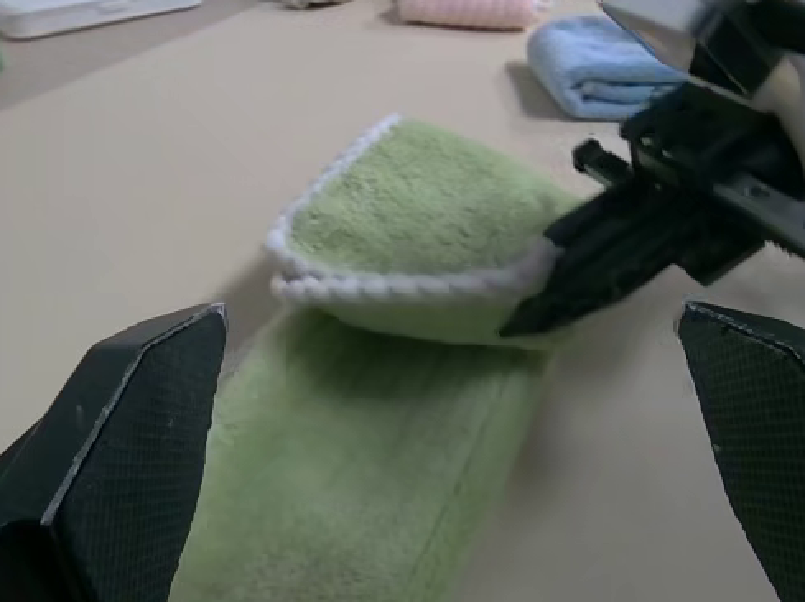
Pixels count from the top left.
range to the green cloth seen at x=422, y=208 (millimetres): 253
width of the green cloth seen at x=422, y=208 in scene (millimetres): 100
